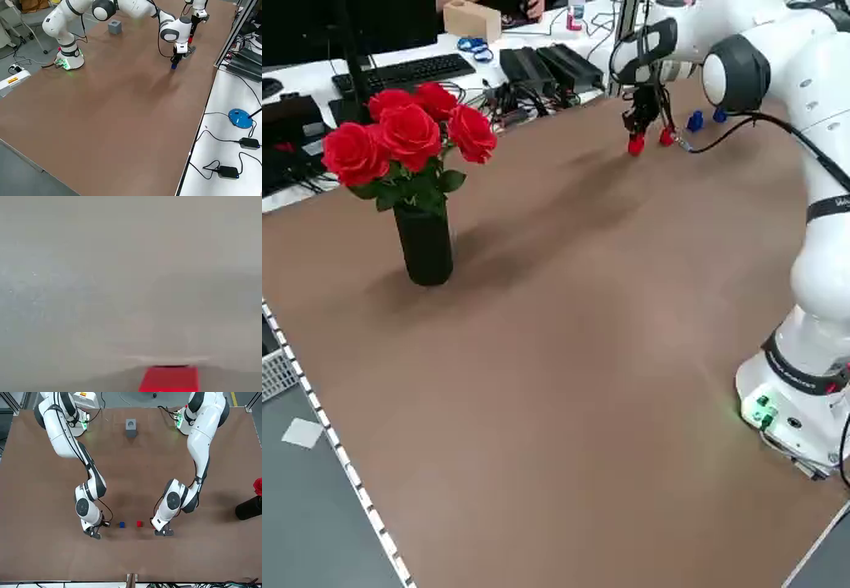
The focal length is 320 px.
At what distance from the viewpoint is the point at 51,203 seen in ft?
0.702

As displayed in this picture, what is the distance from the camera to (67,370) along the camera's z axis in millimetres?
210

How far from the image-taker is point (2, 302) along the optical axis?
215 millimetres

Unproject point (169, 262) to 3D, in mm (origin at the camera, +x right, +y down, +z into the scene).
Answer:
(25, -20, 206)

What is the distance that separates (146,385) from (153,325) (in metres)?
0.054

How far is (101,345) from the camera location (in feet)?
0.683

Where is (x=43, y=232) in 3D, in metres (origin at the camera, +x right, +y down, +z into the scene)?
(-0.053, -0.038, 0.214)

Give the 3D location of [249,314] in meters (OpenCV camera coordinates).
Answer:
(0.076, 0.013, 0.199)

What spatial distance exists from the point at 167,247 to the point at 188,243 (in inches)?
0.53

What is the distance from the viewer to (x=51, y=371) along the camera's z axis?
8.30 inches

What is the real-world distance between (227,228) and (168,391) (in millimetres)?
113

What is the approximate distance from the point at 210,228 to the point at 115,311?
0.265ft

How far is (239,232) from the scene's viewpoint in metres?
0.202

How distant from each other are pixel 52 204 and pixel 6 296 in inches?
2.53

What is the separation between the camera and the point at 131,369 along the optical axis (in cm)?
20.6

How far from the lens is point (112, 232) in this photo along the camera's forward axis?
21.0 centimetres

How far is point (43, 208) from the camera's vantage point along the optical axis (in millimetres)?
214

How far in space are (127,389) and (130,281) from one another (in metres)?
0.069
